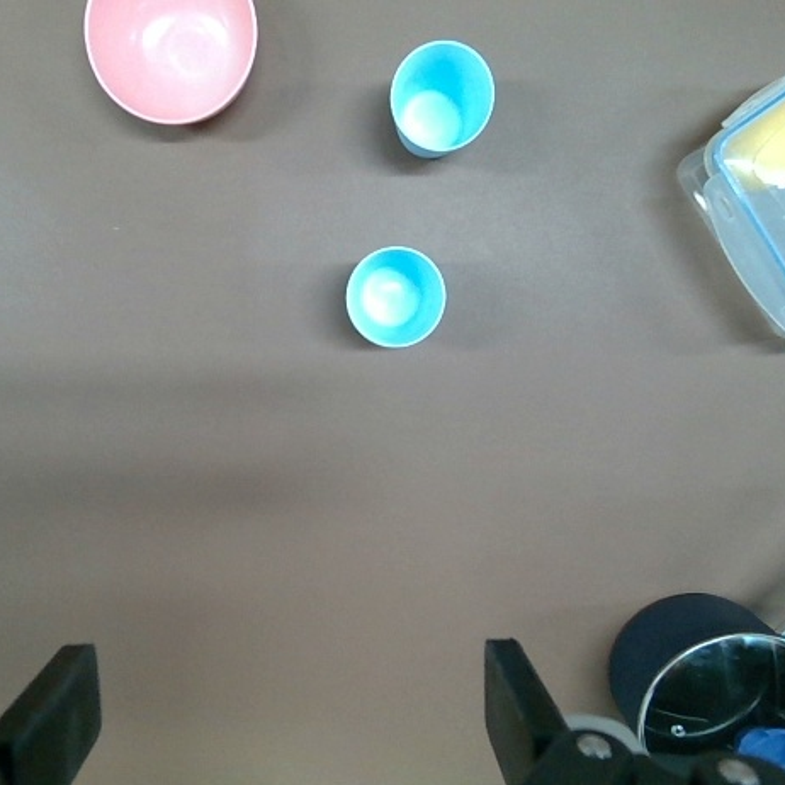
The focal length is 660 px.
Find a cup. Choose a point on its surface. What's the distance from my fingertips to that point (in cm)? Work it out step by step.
Where the fingertips would meet: pixel (293, 649), depth ≈ 16.4 cm
Cup: pixel (444, 85), depth ≈ 54.4 cm
Ahead = object depth - fingertip depth = 54.4 - 16.4 = 38.0 cm
Right of the fingertips ≈ 10.0 cm
Down from the fingertips ≈ -33.0 cm
Total distance = sqrt(ahead^2 + right^2 + down^2) = sqrt(38.0^2 + 10.0^2 + (-33.0)^2) = 51.3 cm
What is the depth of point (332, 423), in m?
0.604
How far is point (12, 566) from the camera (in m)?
0.636
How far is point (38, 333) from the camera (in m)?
0.596
